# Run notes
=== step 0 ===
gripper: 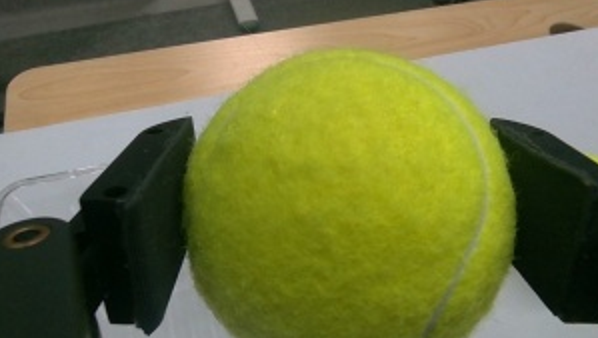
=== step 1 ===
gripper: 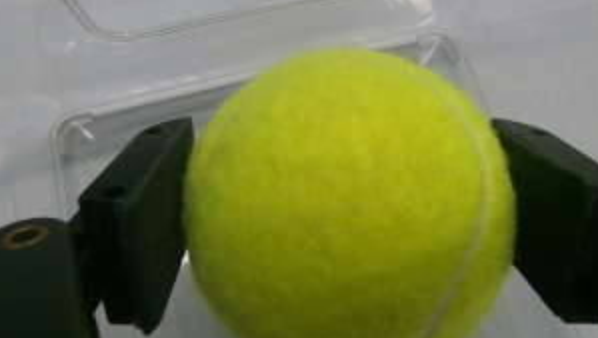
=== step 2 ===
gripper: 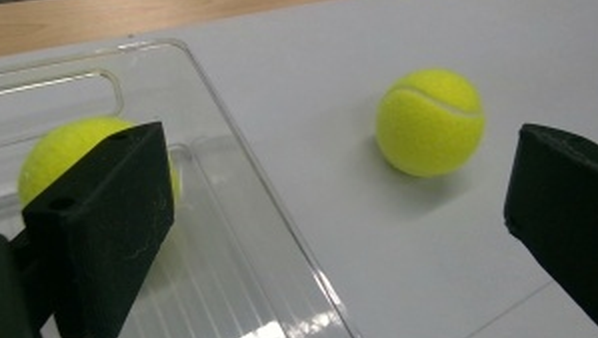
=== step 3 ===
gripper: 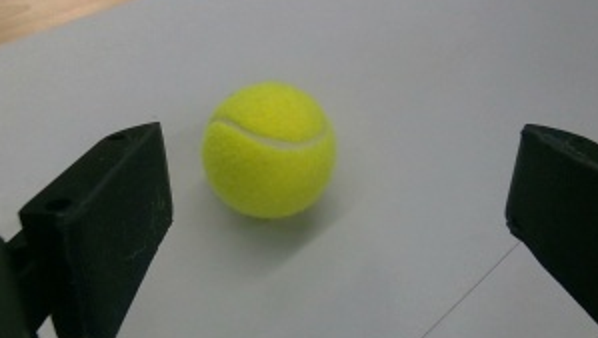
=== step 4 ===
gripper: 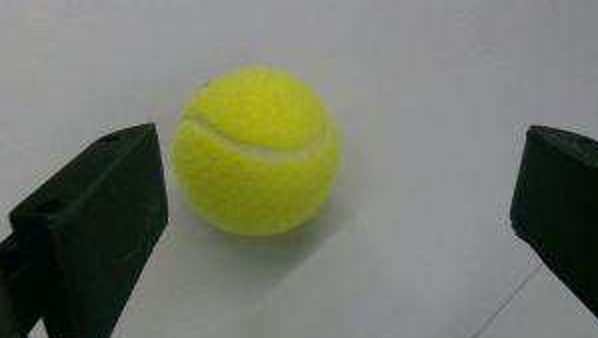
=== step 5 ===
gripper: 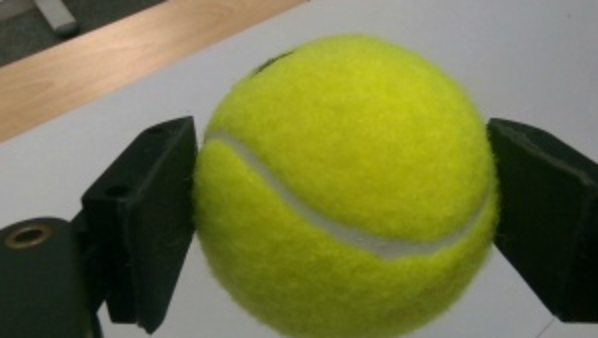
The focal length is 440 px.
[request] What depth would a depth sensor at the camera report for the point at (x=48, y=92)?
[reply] 35.0 cm
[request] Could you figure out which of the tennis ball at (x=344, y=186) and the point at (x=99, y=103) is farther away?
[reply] The point at (x=99, y=103)
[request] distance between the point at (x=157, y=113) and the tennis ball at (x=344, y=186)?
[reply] 25.6 cm
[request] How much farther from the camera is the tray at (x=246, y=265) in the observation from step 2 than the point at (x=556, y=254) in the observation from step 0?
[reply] 14.5 cm
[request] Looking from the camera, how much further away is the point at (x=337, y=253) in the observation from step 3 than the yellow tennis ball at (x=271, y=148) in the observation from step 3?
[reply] 3.7 cm
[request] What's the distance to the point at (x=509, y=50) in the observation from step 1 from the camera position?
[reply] 16.6 cm
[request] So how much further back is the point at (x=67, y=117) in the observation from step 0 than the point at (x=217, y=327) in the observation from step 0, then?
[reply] 13.0 cm
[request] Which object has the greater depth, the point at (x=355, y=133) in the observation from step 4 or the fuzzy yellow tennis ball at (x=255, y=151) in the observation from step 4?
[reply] The point at (x=355, y=133) in the observation from step 4
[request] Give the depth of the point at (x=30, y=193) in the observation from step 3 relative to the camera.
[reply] 22.9 cm
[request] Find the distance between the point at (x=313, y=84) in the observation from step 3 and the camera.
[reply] 29.2 cm
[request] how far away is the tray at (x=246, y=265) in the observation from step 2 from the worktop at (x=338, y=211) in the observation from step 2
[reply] 6.5 cm
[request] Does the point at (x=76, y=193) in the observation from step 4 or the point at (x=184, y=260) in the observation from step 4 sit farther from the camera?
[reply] The point at (x=184, y=260) in the observation from step 4
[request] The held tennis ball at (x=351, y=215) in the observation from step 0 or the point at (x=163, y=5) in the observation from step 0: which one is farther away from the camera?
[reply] The point at (x=163, y=5) in the observation from step 0
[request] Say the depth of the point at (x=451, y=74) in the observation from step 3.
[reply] 31.3 cm
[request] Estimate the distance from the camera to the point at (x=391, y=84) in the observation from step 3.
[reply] 30.0 cm
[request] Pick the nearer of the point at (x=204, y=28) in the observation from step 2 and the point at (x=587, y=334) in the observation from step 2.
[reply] The point at (x=587, y=334) in the observation from step 2
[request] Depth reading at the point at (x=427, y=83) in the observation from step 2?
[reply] 25.1 cm
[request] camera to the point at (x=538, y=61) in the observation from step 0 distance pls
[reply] 39.7 cm
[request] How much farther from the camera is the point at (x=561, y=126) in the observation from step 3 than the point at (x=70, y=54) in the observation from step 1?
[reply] 13.0 cm
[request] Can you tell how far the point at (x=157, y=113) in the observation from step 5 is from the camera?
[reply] 31.0 cm
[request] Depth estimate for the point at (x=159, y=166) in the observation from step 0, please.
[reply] 8.7 cm
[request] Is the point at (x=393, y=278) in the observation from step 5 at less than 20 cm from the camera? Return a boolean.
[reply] True
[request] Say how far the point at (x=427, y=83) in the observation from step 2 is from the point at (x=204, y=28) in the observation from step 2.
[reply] 19.4 cm
